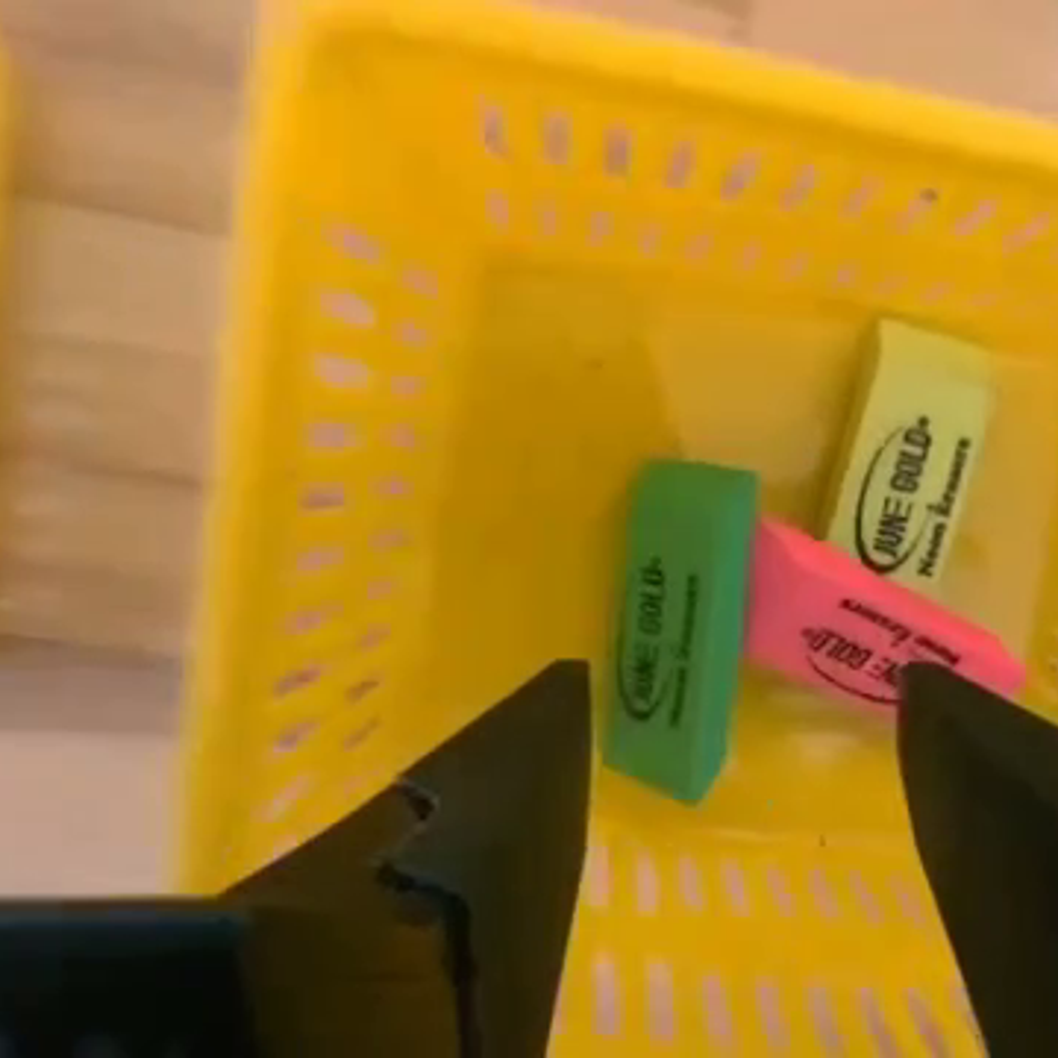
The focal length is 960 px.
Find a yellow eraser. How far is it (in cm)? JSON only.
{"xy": [906, 465], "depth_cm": 15.0}
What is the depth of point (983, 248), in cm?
12.3
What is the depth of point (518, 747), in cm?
8.2
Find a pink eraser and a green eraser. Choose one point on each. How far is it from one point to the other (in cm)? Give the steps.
Pink eraser: pixel (856, 645), depth ≈ 14.1 cm
Green eraser: pixel (674, 624), depth ≈ 13.9 cm
Offset in the image plane ≈ 2.7 cm
Depth offset = 14.1 − 13.9 = 0.2 cm
Straight-line distance = √(offset in the image plane² + depth offset²) = √(2.7² + 0.2²) = 2.7 cm
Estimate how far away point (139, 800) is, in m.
0.15
